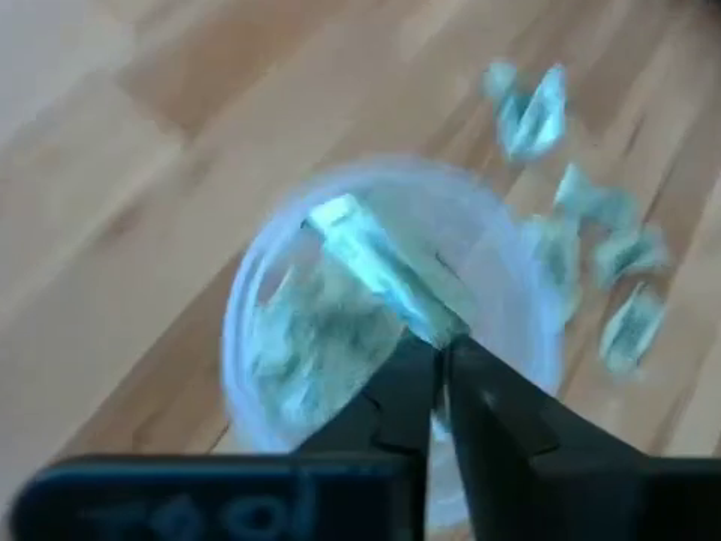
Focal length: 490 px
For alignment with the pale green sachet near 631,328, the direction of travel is right.
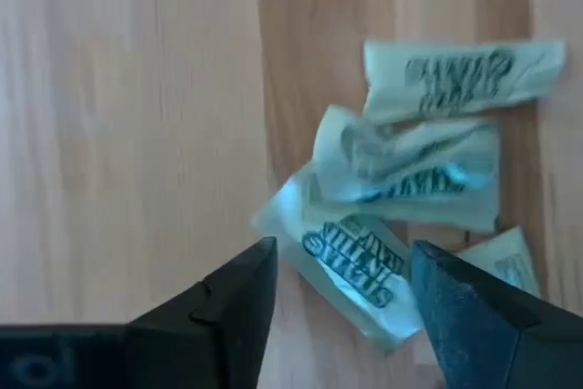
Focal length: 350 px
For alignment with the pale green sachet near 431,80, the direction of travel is right.
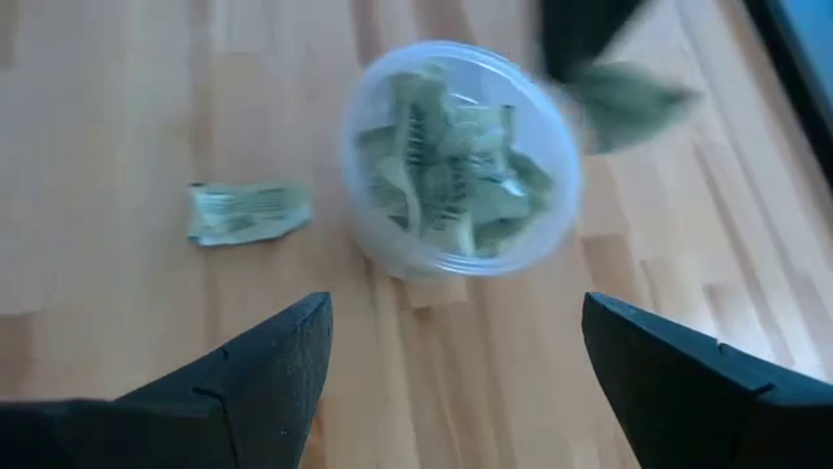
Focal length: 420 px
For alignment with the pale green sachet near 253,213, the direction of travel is left.
